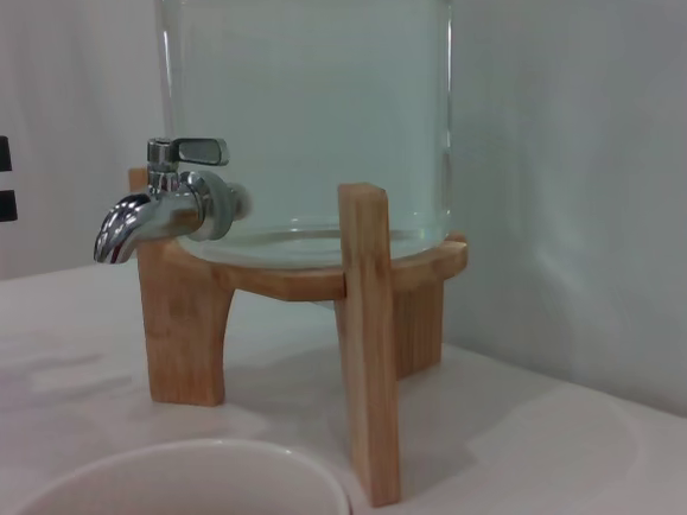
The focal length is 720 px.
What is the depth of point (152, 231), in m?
0.316
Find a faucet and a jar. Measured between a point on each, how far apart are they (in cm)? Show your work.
Faucet: pixel (193, 205), depth: about 32.8 cm
Jar: pixel (306, 52), depth: about 32.1 cm
Gap in the image plane: about 8.6 cm
Depth gap = 32.8 - 32.1 = 0.7 cm
Distance = sqrt(gap in the image plane^2 + depth gap^2) = sqrt(8.6^2 + 0.7^2) = 8.6 cm
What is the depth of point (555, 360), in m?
0.477
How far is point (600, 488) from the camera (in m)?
0.342
